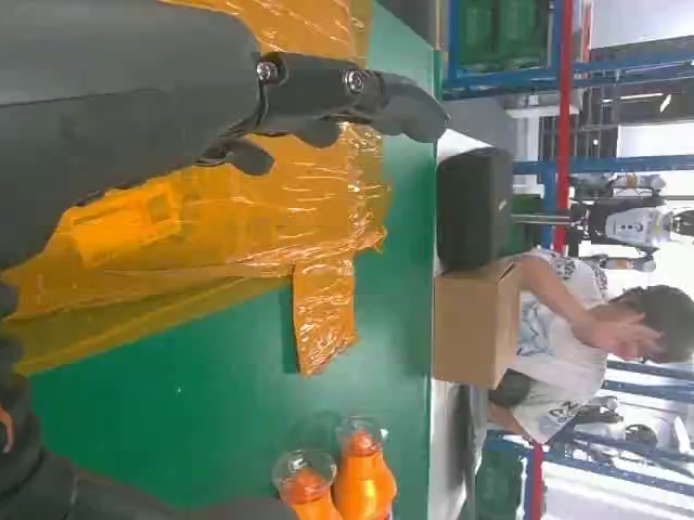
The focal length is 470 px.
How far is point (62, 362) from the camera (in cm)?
27.8
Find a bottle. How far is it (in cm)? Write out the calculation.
Location: (296, 479)
Endpoints: (279, 489), (332, 483)
Apparent span = sqrt((332 - 279)**2 + (489 - 483)**2) = 53 px
True span ~ 5.2 cm
Distance = focal length * true span / apparent span = 470 * 5.2 / 53 = 46.1 cm
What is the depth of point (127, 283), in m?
0.302
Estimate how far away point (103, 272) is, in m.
0.286
